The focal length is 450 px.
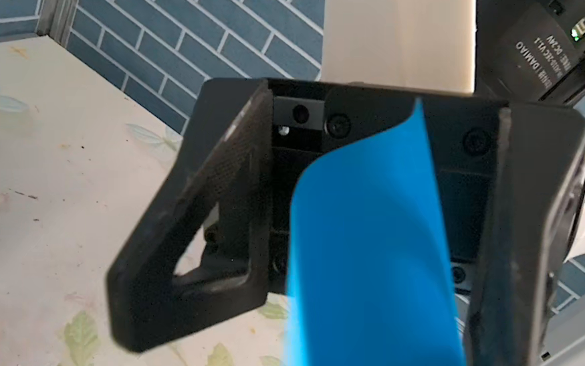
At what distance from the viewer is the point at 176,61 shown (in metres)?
0.743

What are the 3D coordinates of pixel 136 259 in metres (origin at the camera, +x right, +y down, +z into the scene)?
(-0.034, 0.016, 0.102)

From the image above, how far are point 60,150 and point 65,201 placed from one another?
0.085 meters

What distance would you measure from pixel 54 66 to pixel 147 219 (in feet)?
2.257

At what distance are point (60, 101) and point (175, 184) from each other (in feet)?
2.034

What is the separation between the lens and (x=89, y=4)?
29.63 inches

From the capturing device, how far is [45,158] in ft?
1.833

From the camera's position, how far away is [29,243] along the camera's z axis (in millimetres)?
469

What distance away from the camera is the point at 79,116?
64.9cm

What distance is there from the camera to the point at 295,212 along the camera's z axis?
10.5 cm

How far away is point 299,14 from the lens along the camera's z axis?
2.160 feet

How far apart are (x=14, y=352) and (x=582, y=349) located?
48.6 cm

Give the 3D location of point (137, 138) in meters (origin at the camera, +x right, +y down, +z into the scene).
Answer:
(-0.223, -0.059, 0.683)

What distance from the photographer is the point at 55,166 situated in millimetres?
559

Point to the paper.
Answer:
(369, 321)
